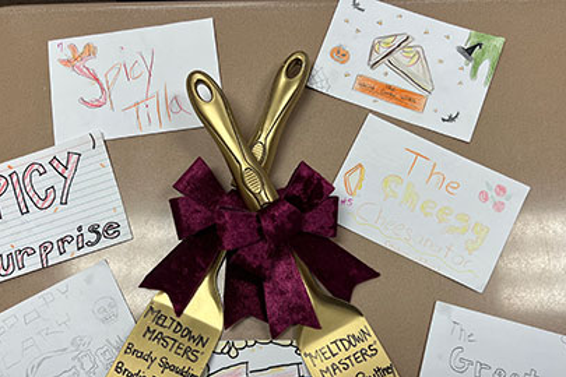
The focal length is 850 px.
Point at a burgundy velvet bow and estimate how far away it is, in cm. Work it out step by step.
Position in the image: (257, 247)
Edge pixels: (179, 236), (378, 275)
Apparent span = √((378 − 179)² + (275 − 236)²) = 203 px
Physical span ≈ 16.4 cm
Depth = focal length × physical span / apparent span = 850 × 16.4 / 203 = 68.7 cm
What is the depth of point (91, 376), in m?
0.696
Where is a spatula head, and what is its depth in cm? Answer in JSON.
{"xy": [351, 367], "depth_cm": 68.7}
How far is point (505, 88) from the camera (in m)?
0.724
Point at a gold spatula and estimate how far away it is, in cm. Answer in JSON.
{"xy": [200, 323], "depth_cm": 69.2}
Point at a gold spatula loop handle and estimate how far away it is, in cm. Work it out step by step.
Position in the image: (229, 140)
Edge pixels: (193, 71), (264, 205)
Apparent span = √((264 − 193)² + (205 − 71)²) = 152 px
Physical span ≈ 12.2 cm
Depth = focal length × physical span / apparent span = 850 × 12.2 / 152 = 68.2 cm
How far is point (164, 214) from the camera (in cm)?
71.5
